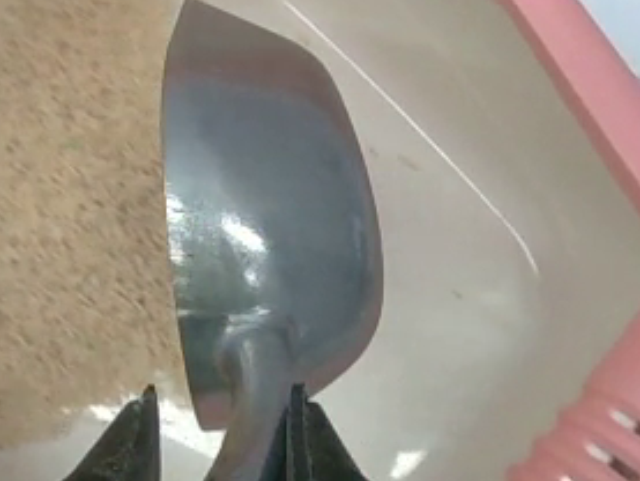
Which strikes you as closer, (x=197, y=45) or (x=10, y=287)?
(x=197, y=45)

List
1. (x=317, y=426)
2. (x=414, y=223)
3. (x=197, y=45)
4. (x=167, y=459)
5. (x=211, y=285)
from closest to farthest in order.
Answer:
(x=317, y=426) < (x=211, y=285) < (x=197, y=45) < (x=167, y=459) < (x=414, y=223)

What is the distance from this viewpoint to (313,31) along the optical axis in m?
0.375

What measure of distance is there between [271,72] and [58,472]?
21.2 cm

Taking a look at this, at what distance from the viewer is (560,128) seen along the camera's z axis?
1.201 ft

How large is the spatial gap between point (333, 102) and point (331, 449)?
94 mm

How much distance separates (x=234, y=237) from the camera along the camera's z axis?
16.4cm

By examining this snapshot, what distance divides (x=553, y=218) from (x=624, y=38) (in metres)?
0.082

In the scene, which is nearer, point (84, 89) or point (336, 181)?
point (336, 181)

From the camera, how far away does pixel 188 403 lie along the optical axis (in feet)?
1.110

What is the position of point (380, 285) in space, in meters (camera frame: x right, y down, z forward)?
(0.012, 0.009, 0.180)

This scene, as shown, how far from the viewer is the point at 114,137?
36.4cm

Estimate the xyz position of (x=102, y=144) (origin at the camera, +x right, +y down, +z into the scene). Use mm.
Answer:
(-87, -38, 362)

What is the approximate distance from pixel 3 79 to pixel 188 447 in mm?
167

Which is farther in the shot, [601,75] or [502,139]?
[502,139]

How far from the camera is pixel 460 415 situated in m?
0.341

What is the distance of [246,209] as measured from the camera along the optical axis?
16.6 centimetres

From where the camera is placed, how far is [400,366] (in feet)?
1.134

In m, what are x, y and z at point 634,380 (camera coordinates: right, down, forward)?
(0.087, 0.039, 0.255)

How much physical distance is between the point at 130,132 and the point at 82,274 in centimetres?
6.2

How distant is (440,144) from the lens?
36.7 cm

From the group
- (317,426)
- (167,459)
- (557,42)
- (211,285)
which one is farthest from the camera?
(167,459)

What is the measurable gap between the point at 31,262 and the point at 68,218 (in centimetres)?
2.2
